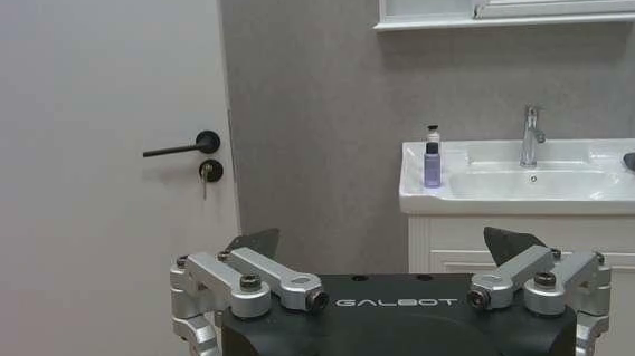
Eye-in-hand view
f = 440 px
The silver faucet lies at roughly 135 cm from the camera.
